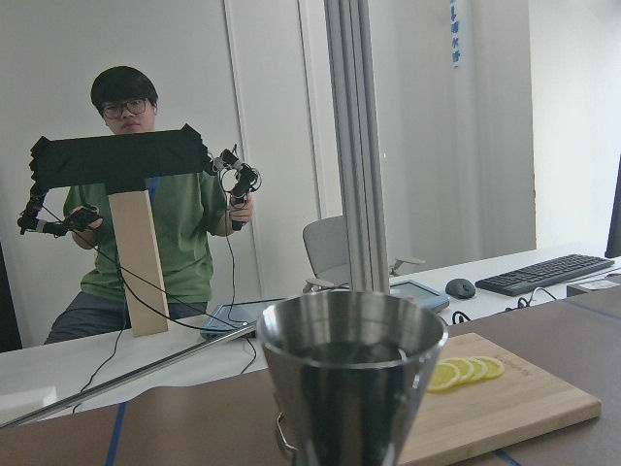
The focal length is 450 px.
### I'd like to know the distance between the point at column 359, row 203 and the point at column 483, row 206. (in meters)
2.174 meters.

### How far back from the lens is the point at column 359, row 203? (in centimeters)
70.6 centimeters.

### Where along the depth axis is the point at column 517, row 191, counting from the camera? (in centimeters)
245.1 centimeters.

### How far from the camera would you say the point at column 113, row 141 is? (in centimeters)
116.0 centimeters.

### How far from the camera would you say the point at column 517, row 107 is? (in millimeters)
2384 millimeters.

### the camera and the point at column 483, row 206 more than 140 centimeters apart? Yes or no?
Yes.

